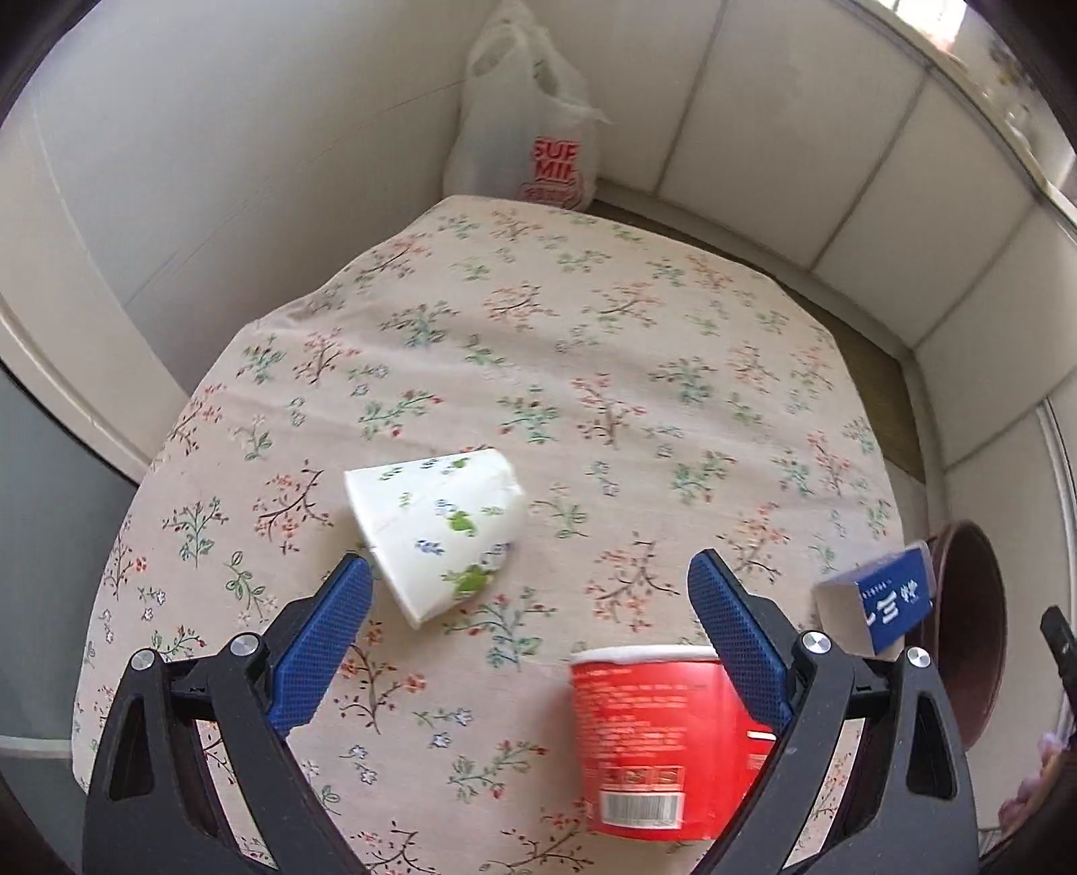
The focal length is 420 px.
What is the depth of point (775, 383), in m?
0.316
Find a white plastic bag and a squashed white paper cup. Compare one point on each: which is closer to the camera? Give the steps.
White plastic bag: at (529, 122), depth ≈ 54.3 cm
Squashed white paper cup: at (439, 523), depth ≈ 18.7 cm
Depths: 18.7 < 54.3
Closer: squashed white paper cup
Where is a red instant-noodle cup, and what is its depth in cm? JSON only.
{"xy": [671, 746], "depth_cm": 12.4}
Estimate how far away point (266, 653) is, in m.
0.062
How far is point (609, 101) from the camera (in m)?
0.608
